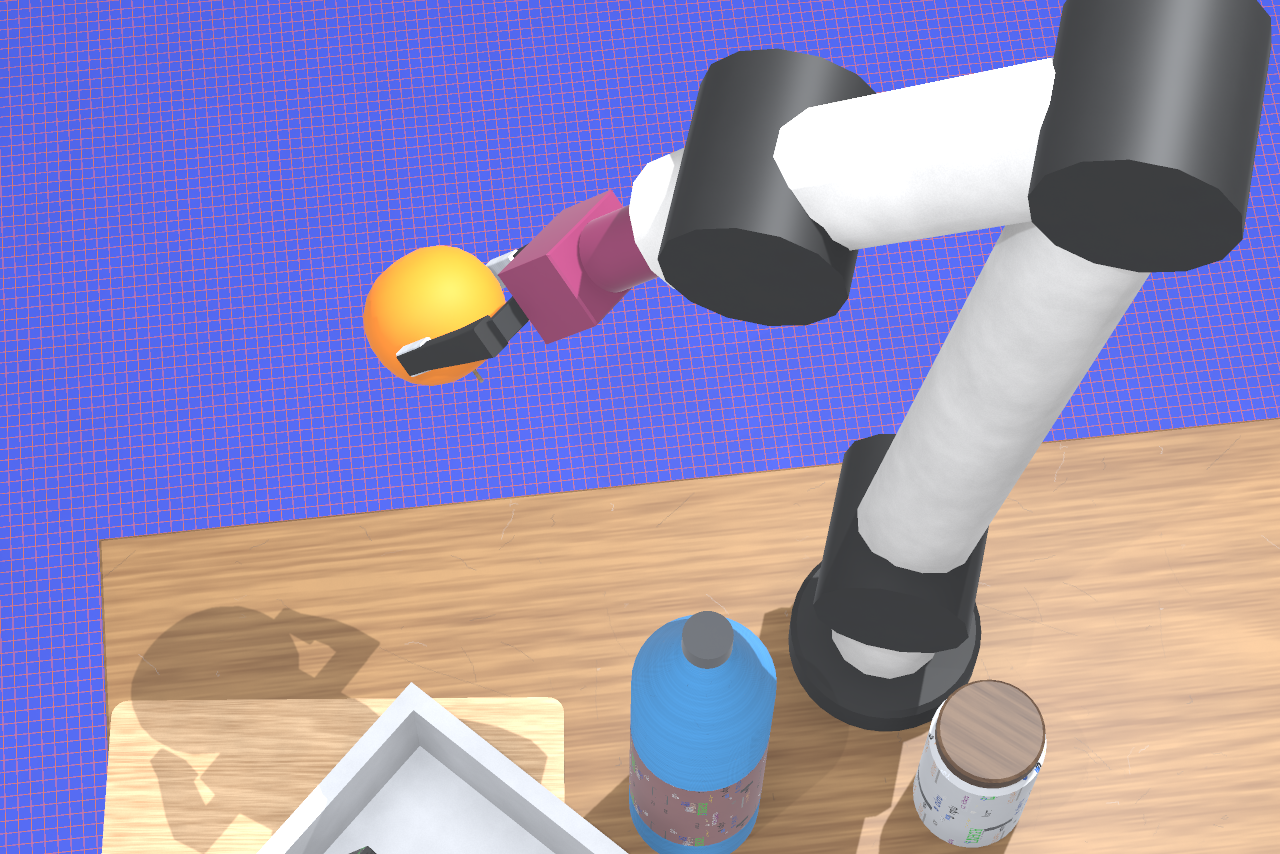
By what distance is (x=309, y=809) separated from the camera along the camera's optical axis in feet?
6.187

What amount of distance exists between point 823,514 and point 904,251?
0.883m

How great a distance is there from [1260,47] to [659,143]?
1630mm

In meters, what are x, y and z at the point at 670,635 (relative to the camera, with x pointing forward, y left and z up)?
(1.739, -0.018, -0.124)

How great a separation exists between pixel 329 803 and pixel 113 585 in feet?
0.846

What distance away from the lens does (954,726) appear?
1.851 metres

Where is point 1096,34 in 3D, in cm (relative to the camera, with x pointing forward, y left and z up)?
(133.8, -21.0, 18.0)

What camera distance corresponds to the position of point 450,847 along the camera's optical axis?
6.399ft

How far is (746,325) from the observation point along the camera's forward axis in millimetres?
2865

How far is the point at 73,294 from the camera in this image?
113.08 inches

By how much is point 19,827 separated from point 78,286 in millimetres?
554

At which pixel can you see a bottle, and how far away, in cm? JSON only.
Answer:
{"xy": [699, 734], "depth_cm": 173.3}

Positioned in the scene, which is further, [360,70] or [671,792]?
[360,70]

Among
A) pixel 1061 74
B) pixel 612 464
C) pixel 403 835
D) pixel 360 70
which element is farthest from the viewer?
pixel 360 70

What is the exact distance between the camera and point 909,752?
198.6 cm

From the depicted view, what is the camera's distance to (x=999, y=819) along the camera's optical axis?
1.903m

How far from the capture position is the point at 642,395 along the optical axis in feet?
9.288

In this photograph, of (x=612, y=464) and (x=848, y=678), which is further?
(x=612, y=464)
